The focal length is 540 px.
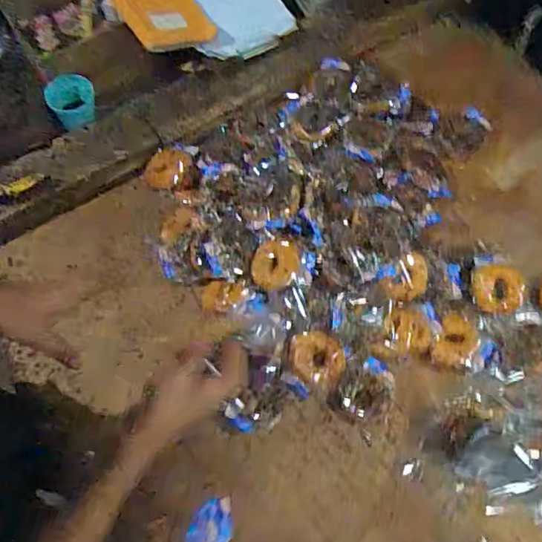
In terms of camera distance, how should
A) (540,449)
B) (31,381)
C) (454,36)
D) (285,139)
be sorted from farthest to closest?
(454,36) → (285,139) → (31,381) → (540,449)

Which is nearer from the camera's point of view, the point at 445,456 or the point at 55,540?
the point at 55,540

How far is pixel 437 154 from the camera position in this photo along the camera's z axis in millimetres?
1041

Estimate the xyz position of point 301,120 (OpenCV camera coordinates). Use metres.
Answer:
(0.059, -0.290, 1.040)

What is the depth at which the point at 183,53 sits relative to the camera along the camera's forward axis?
3.411ft

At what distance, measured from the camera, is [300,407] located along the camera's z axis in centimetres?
85.4

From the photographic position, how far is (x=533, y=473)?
2.572ft

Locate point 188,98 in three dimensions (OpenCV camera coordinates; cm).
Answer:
(-16.3, -34.1, 106.6)

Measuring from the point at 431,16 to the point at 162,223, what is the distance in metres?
0.761

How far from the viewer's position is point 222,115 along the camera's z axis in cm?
104.9

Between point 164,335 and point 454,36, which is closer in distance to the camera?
point 164,335

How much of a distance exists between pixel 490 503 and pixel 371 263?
0.399 meters

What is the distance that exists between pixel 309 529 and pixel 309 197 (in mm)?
517

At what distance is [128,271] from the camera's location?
0.942m

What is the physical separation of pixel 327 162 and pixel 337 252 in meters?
0.205

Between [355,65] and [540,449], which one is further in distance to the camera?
[355,65]

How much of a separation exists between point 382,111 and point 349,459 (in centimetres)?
64.1

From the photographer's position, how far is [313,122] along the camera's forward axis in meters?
1.042

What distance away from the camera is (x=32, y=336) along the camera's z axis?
90.7 cm

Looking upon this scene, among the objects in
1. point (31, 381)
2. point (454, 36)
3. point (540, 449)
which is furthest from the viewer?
point (454, 36)

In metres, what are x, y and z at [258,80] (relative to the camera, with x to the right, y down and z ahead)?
(-0.026, -0.376, 1.066)

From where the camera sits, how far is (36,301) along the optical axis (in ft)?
3.052

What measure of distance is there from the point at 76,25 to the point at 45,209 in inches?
15.79
